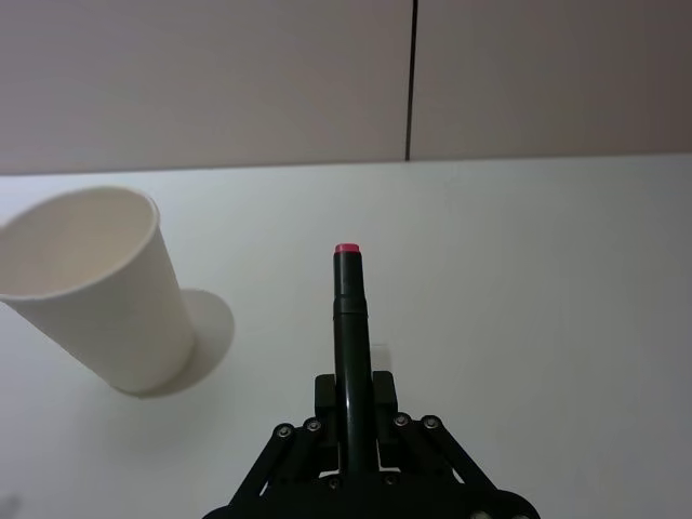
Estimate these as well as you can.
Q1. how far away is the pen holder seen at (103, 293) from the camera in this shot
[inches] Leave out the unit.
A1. 7.6

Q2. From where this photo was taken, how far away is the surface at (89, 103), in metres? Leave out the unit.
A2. 0.407

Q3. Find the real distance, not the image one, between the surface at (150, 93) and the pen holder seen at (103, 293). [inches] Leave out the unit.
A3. 11.1

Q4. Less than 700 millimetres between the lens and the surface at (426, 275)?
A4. Yep.

